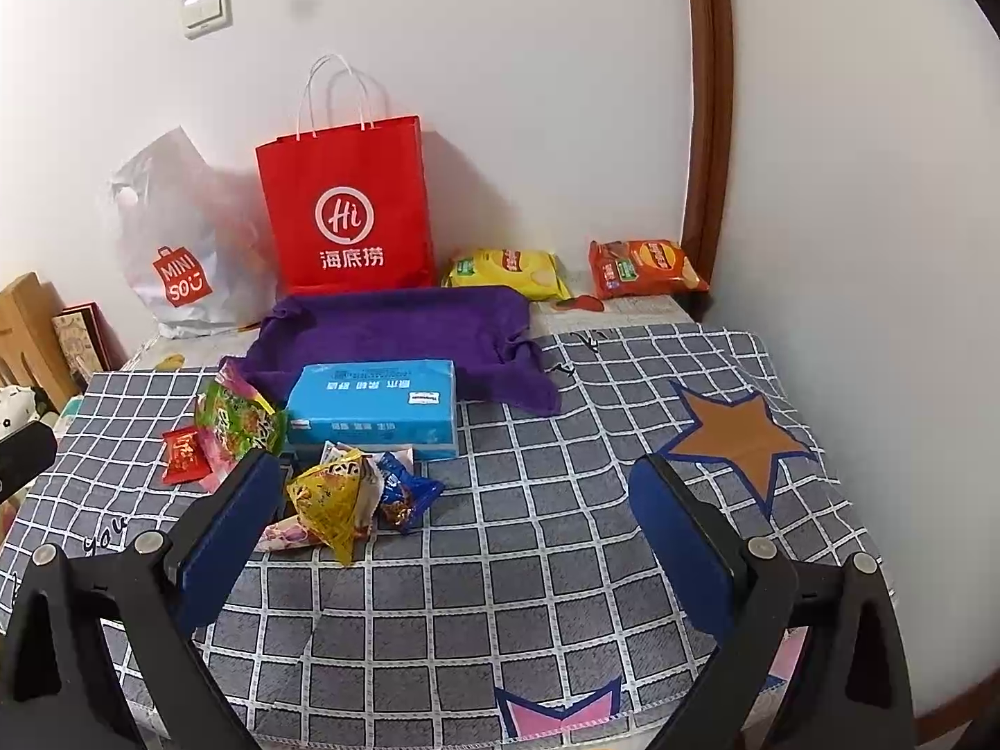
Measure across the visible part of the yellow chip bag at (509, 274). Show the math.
True size ≈ 16.7 cm
Edge pixels: (449, 272), (559, 276)
Size in pixels = √((559 − 449)² + (276 − 272)²) = 110 px
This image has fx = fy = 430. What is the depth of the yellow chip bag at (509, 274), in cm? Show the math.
Distance from the camera = focal length × true size ÷ size in pixels = 430 × 16.7 ÷ 110 = 65.3 cm
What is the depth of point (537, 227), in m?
0.69
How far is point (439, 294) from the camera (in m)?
0.60
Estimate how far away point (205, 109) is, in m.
0.54
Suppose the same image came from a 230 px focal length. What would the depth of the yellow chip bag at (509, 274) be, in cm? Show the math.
Distance from the camera = focal length × true size ÷ size in pixels = 230 × 16.7 ÷ 110 = 34.9 cm
